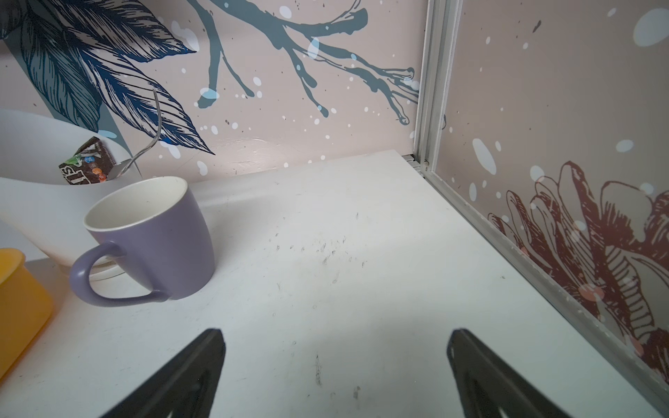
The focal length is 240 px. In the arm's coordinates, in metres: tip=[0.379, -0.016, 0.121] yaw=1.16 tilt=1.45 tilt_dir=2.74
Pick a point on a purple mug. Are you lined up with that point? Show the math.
Purple mug: at (151, 232)
Going straight down, the gripper lands: below the image
Offset right in the image ≈ -0.159 m
Offset up in the image ≈ 0.102 m
Image right, in the arm's axes = (cos(yaw), sin(yaw)) = (cos(1.16), sin(1.16)) = (0.399, 0.917)
Image up, in the arm's axes = (-sin(yaw), cos(yaw)) = (-0.917, 0.399)
Move = offset right · image right + offset up · image up = -0.159 · (0.399, 0.917) + 0.102 · (-0.917, 0.399) = (-0.157, -0.105) m
New position = tip + move = (0.379, -0.016) + (-0.157, -0.105) = (0.222, -0.121) m
Length of the move = √((-0.157)² + (-0.105)²) = 0.189 m
Lined up (within 0.02 m)? 0.189 ≥ 0.02, so no
